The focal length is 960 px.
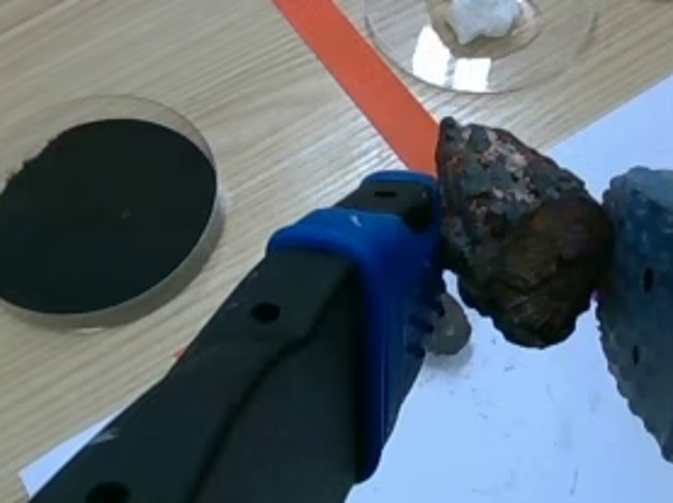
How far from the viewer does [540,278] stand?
136 millimetres

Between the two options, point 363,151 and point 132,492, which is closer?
point 132,492

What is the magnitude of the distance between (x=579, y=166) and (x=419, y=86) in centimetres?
6.8

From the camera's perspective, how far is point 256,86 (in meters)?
0.364

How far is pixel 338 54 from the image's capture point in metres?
0.368

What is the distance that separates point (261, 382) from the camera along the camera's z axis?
9.2cm

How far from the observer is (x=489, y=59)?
1.180ft

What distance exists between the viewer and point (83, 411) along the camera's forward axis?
1.009ft

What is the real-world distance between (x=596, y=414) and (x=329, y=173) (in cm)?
12.5

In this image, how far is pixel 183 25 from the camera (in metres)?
0.383

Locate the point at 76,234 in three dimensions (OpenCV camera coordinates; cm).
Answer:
(-8.7, -0.6, 33.6)

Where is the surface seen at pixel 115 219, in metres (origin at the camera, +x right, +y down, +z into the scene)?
(-0.075, -0.011, 0.337)

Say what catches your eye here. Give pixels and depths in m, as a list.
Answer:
- mineral [518, 236]: 0.135 m

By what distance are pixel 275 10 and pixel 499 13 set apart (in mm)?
89

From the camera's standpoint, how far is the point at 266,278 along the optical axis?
112mm

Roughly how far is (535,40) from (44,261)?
196mm

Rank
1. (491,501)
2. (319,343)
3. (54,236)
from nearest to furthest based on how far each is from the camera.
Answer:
(319,343) → (491,501) → (54,236)

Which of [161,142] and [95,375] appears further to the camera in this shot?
[161,142]
